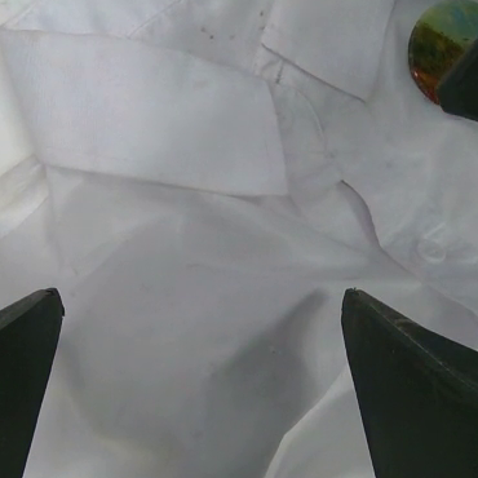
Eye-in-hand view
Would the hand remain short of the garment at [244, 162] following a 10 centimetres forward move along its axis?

No

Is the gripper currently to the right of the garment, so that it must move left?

No

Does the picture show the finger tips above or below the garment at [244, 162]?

Below

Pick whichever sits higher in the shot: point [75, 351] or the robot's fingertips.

The robot's fingertips

